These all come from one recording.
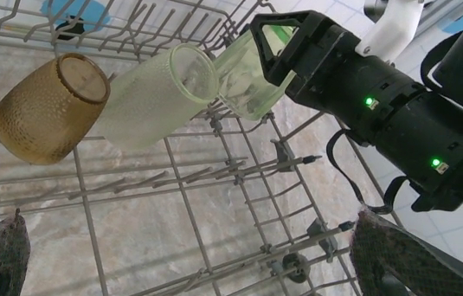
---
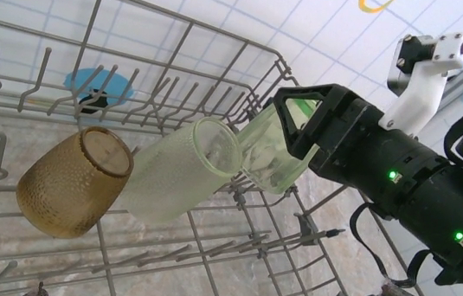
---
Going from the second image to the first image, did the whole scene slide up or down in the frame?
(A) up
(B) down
(A) up
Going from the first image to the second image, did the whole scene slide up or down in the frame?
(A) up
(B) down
(B) down
